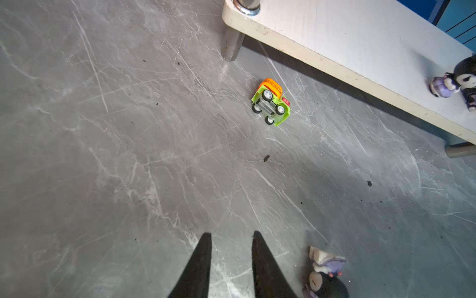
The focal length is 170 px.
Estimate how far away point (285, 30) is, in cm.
17.7
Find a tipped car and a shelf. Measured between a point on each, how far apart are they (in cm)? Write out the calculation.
Tipped car: at (270, 102), depth ≈ 19.7 cm
Shelf: at (361, 46), depth ≈ 21.2 cm
Difference across the image ≈ 13.8 cm
Depth difference = 21.2 - 19.7 = 1.5 cm
Straight-line distance = √(difference across the image² + depth difference²) = √(13.8² + 1.5²) = 13.9 cm
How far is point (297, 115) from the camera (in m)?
0.237
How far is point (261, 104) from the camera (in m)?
0.205
